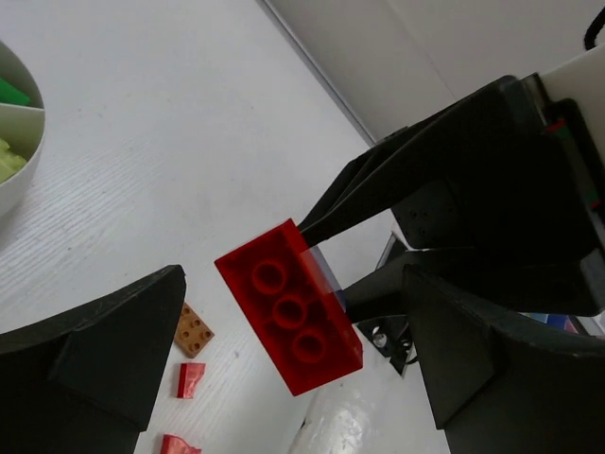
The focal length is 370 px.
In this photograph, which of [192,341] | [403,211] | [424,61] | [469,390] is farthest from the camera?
[424,61]

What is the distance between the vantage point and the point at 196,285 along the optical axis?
1.287 feet

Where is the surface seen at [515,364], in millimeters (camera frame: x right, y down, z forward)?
(40, 25, 70)

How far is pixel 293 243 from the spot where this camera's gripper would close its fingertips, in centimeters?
1.6

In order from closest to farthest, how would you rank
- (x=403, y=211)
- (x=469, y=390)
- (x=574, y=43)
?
(x=469, y=390), (x=403, y=211), (x=574, y=43)

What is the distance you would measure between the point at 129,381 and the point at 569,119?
160mm

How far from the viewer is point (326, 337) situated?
0.472 ft

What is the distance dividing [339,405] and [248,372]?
0.453ft

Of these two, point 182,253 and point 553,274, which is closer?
point 553,274

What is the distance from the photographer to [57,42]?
37.6 cm

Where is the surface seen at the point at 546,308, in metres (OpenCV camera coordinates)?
(0.086, 0.027, 0.130)

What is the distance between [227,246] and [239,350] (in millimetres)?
118

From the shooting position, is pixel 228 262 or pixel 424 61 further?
pixel 424 61

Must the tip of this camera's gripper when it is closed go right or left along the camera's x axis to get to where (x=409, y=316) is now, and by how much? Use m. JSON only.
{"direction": "right", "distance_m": 0.046}

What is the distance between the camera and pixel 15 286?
0.29 meters

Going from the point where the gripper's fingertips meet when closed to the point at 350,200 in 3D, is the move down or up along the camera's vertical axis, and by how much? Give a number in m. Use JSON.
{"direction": "up", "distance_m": 0.029}

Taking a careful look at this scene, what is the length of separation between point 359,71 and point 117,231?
53.1 cm

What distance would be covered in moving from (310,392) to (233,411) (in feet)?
0.34

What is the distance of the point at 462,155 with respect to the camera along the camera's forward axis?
0.13 meters

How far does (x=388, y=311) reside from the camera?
161 millimetres

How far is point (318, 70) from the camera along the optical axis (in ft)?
2.20

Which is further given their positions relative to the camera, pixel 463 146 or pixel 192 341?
pixel 192 341

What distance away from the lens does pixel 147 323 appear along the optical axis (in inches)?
4.64

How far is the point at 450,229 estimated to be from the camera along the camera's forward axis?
0.17 meters

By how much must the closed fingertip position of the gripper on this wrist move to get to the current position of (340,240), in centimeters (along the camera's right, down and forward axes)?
(6.0, -0.4, 41.1)

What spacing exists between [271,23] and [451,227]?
0.58 m

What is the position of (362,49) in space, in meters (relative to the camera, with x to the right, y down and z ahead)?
(0.103, -0.329, 0.663)
